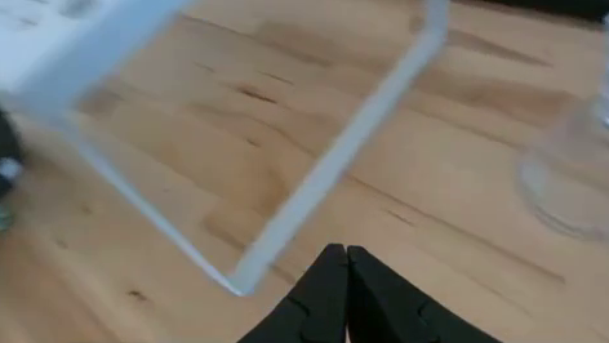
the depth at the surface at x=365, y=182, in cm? Its depth is about 24.5 cm.
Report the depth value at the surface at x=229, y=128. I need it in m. That's 0.297 m.
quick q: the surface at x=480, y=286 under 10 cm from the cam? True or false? false
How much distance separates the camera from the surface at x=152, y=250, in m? About 0.251 m from the camera.
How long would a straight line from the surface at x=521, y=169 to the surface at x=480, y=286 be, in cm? Looks like 7.4 cm.
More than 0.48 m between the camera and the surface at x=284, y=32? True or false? false
